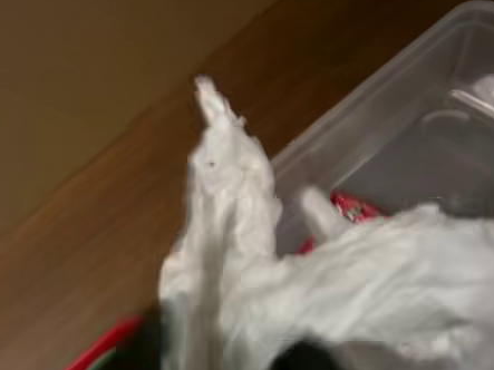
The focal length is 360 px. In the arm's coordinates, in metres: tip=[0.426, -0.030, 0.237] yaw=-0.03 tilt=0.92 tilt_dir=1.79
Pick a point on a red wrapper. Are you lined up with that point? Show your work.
Red wrapper: at (351, 207)
Spot straight below the gripper: (310, 347)
Gap right in the picture: about 0.050 m
Gap up in the picture: about 0.115 m
Picture right, in the arm's axes = (cos(yaw), sin(yaw)) = (cos(-0.03), sin(-0.03)) = (1.000, -0.030)
Picture up, in the arm's axes = (-sin(yaw), cos(yaw)) = (0.030, 1.000)
Move = gap right * picture right + gap up * picture up = 0.050 * (1.000, -0.030) + 0.115 * (0.030, 1.000) = (0.053, 0.114) m
Target = tip + move = (0.426, -0.030) + (0.053, 0.114) = (0.479, 0.084) m
Length of the move = sqrt(0.053^2 + 0.114^2) = 0.126 m
Lined up (within 0.02 m)? 0.126 >= 0.02, so no
